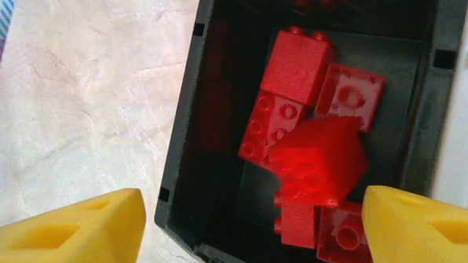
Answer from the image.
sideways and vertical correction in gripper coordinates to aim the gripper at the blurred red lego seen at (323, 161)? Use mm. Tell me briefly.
The gripper should go 34mm right and 22mm down.
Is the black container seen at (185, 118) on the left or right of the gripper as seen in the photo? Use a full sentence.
The side of the gripper that the black container seen at (185, 118) is on is the left.
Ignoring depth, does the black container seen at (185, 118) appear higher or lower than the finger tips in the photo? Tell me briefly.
In the photo, the black container seen at (185, 118) appears higher than the finger tips.
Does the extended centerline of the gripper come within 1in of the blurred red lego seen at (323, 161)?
no
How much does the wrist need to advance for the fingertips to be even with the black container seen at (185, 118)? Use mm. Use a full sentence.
In the pointing direction, the distance still to close between the jaws and the black container seen at (185, 118) is 72mm.
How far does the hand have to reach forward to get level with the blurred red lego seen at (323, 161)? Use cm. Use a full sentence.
Along the gripper's pointing direction, the blurred red lego seen at (323, 161) lies ahead of the fingertips by 4.7cm.
